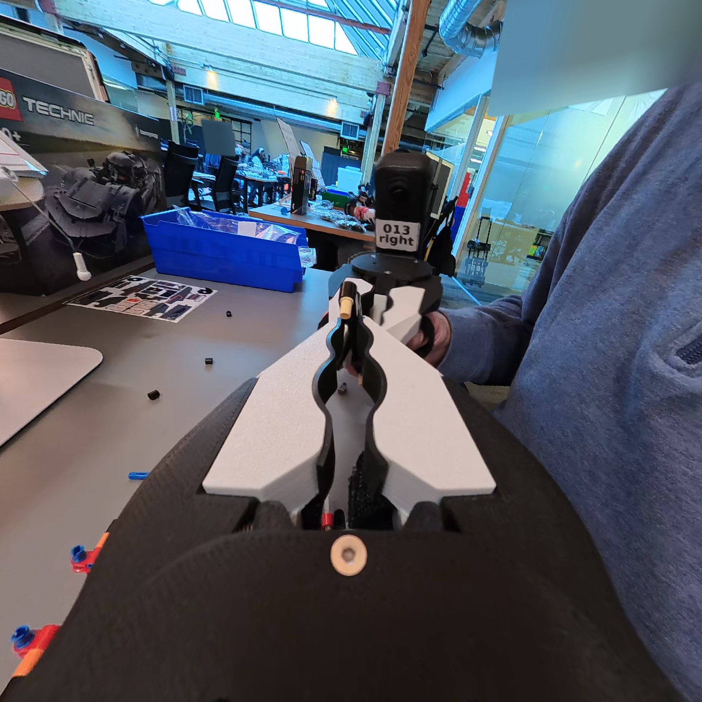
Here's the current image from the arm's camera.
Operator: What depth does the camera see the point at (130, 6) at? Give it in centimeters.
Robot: approx. 462.9 cm
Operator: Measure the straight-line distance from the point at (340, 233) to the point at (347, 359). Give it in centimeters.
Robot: approx. 169.1 cm
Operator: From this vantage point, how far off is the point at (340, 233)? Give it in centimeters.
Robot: approx. 171.2 cm
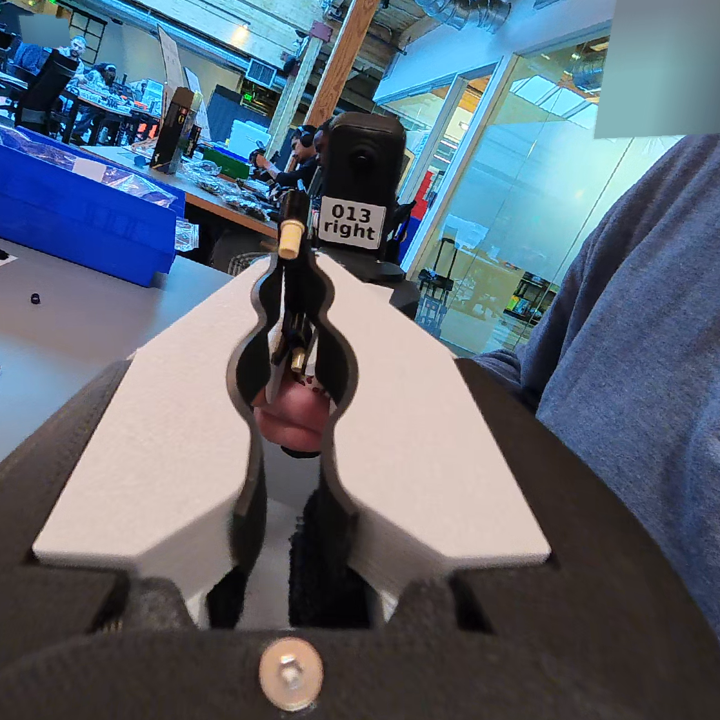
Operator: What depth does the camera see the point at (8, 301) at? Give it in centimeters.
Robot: approx. 41.7 cm
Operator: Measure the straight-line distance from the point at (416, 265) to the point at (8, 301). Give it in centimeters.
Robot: approx. 437.5 cm
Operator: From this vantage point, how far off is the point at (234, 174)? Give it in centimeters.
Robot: approx. 287.2 cm
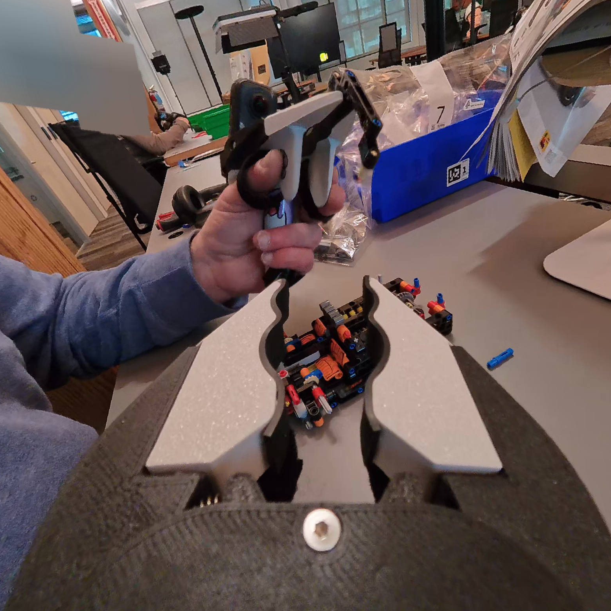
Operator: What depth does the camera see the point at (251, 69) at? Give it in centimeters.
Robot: approx. 195.7 cm
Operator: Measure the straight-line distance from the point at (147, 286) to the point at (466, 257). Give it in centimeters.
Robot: approx. 35.0 cm
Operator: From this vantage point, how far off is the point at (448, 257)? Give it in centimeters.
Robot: approx. 36.2 cm
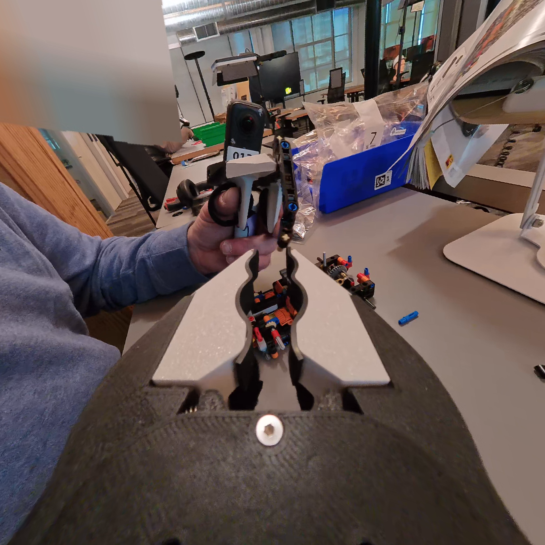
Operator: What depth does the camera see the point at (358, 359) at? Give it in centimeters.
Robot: approx. 6.9 cm
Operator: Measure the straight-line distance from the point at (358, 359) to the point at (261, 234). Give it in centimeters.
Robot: approx. 20.4 cm
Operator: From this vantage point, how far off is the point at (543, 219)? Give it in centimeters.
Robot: approx. 30.9 cm
